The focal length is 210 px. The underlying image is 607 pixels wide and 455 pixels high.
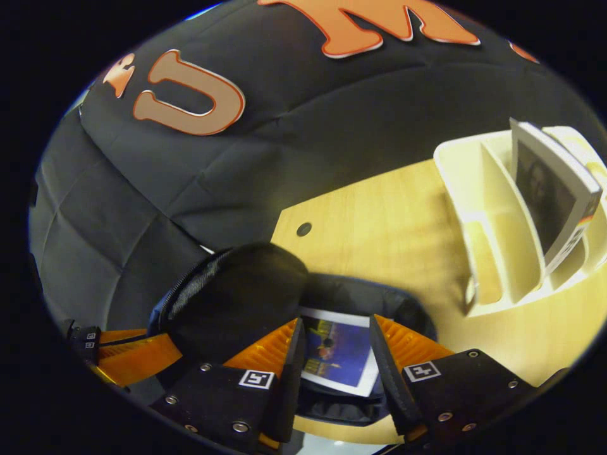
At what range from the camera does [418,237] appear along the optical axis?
1.173 feet

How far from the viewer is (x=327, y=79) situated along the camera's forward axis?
0.952 feet

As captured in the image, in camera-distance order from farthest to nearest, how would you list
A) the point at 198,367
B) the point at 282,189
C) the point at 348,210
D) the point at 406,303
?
the point at 282,189 → the point at 348,210 → the point at 406,303 → the point at 198,367

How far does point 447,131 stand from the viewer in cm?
35.1

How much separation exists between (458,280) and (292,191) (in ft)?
1.759

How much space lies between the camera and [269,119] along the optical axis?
0.397 m

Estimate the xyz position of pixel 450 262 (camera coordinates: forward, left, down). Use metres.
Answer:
(0.284, -0.255, 0.069)

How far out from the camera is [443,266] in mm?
288

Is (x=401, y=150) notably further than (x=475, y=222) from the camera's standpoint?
Yes

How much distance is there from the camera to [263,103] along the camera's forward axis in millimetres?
352

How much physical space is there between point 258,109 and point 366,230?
0.397 metres

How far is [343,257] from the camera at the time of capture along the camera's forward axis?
439 millimetres

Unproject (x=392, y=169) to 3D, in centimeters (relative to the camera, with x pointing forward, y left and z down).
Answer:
(50.8, -24.5, -18.6)

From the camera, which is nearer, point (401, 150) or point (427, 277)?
point (427, 277)

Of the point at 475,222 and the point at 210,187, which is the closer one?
the point at 475,222

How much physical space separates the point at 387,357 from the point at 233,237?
29.47 inches

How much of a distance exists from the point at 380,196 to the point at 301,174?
0.765 feet

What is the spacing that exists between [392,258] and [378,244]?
0.051m

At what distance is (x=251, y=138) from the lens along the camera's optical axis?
1.507 feet

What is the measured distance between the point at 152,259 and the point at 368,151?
781 millimetres

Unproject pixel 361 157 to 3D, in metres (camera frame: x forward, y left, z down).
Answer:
(0.483, -0.145, -0.206)

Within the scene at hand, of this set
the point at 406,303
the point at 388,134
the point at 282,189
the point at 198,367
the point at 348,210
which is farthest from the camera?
the point at 282,189

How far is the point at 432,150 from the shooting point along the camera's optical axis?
1.368 ft
